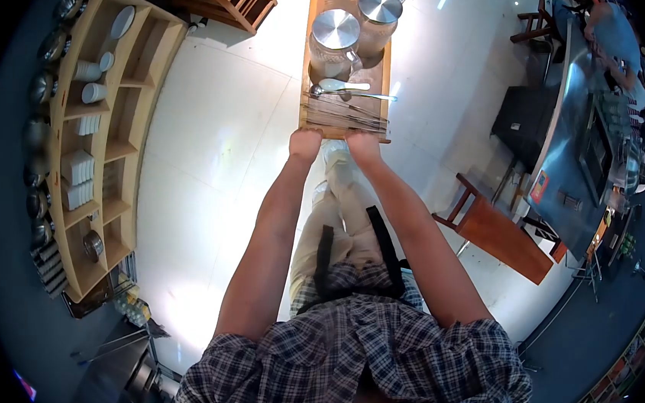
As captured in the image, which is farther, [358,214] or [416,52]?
[416,52]

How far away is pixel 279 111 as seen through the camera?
4.003ft

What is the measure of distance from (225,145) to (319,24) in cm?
110.8

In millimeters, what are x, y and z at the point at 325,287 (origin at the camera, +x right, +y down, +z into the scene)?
(5, 166, 432)

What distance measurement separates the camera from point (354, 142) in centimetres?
52.9

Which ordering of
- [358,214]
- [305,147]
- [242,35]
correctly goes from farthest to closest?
[242,35] > [358,214] > [305,147]

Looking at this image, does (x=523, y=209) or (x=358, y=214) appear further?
(x=523, y=209)

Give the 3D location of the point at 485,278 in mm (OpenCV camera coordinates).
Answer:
(1545, 739, 1742)

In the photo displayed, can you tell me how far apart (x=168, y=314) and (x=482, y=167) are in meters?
3.14

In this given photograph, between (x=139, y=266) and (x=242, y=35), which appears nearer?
(x=242, y=35)

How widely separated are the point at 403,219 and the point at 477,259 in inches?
70.50

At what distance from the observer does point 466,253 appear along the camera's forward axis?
1610 mm

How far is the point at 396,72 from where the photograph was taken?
117.5 centimetres

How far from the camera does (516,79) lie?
3.439 feet

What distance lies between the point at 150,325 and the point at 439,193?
10.238 feet

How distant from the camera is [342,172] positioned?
3.421ft

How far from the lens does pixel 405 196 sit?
0.40 meters

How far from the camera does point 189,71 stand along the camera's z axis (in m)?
1.12

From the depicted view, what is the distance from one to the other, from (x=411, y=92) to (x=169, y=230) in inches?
76.19

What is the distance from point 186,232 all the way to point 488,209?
1917mm

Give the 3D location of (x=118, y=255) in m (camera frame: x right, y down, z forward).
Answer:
(-1.885, 0.495, 1.499)

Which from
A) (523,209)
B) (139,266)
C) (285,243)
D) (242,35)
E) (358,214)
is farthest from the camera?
(139,266)

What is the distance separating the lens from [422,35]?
103.8 cm
